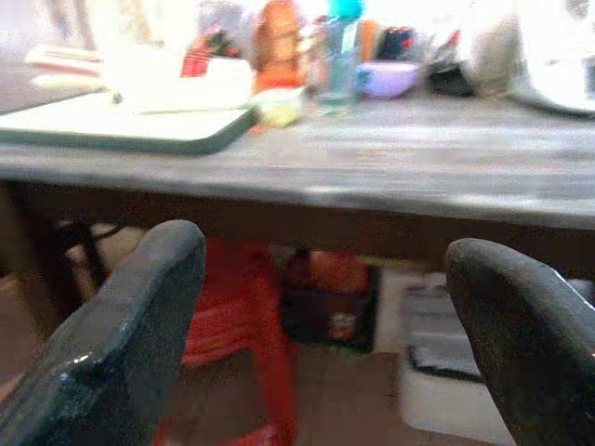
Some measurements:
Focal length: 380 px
Prompt: Pixel (484, 360) and pixel (469, 177): which of them is farther from the lens?
Response: Pixel (469, 177), it's more distant.

Prompt: I need to know which of pixel (48, 153) and pixel (507, 186) is farther from the camera.
Response: It's pixel (48, 153).

Prompt: From where the camera is, is pixel (145, 111) the more distant one compared to pixel (253, 17)?
Response: no

Prompt: Say how far pixel (48, 153) is from pixel (253, 17).
Response: They're about 58.1 centimetres apart.

Prompt: depth of pixel (343, 107)
Response: Around 63.9 centimetres.

Prompt: Tell me the distance between pixel (145, 111) and pixel (507, 186).
Response: Somewhere around 47.9 centimetres.

